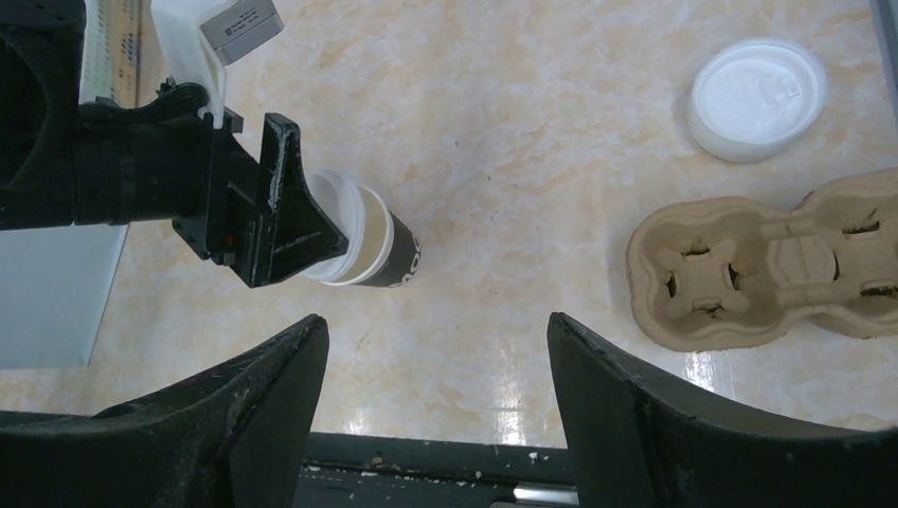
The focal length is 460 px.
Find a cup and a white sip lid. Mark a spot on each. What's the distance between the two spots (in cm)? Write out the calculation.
Cup: at (378, 264), depth ≈ 37.6 cm
White sip lid: at (758, 89), depth ≈ 37.2 cm
Gap across the image ≈ 34.4 cm
Depth gap = 37.6 - 37.2 = 0.4 cm
Distance = √(gap across the image² + depth gap²) = √(34.4² + 0.4²) = 34.4 cm
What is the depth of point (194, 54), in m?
0.23
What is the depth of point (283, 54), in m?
0.60
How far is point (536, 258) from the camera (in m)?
0.44
